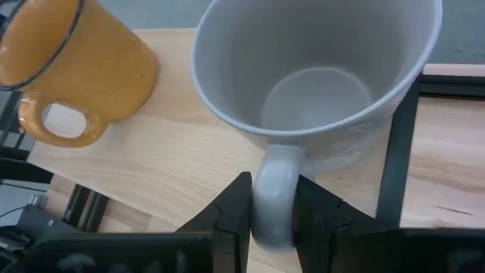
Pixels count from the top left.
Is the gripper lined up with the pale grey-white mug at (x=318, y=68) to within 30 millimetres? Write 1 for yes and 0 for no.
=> 0
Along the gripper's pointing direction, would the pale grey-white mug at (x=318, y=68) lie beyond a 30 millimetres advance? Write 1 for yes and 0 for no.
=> 1
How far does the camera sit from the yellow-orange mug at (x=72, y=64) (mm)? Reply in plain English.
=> I'd say 183 millimetres.
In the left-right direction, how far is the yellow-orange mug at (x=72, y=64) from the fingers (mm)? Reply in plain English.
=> I'd say 140 millimetres to the left.
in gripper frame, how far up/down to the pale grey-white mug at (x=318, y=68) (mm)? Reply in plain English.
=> You'd move 40 millimetres up.
